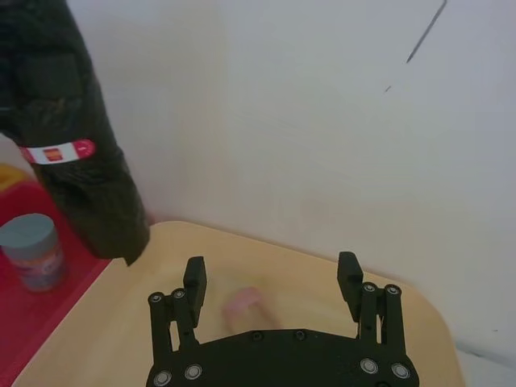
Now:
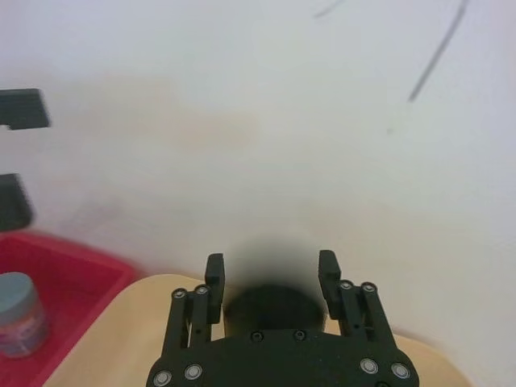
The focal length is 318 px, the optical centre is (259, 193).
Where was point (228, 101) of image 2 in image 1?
[246, 56]
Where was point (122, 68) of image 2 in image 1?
[147, 21]
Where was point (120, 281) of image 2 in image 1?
hidden
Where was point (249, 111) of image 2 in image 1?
[264, 67]
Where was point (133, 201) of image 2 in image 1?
[147, 152]
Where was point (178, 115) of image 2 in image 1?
[197, 69]
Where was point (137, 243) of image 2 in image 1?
[148, 194]
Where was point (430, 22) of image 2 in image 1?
out of view
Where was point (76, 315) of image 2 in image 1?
[89, 259]
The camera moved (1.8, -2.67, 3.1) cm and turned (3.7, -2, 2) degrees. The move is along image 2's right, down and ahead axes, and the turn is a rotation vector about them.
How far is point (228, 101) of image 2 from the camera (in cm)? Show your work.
Same point in image 1: (246, 56)
Lens distortion: small
With the camera's turn undone = (246, 56) rotated by (-3.7, 2, -2) degrees = (253, 80)
Shift in x = 253 - 228 = 25 px
Pixels from centre = 253 - 259 = -6 px
Depth = (focal length * move right - pixels from centre * move ahead) / shift = (318 * 1.8 - (-6) * 3.1) / 25 = (572.4 - (-18.6)) / 25 = 591 / 25 = 23.6 cm
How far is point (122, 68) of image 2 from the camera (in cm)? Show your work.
Same point in image 1: (147, 21)
Lens distortion: small
With the camera's turn undone = (147, 21) rotated by (-3.7, 2, -2) degrees = (157, 52)
Shift in x = 157 - 122 = 35 px
Pixels from centre = 157 - 259 = -102 px
Depth = (focal length * move right - pixels from centre * move ahead) / shift = (318 * 1.8 - (-102) * 3.1) / 35 = (572.4 - (-316.2)) / 35 = 888.6 / 35 = 25.4 cm
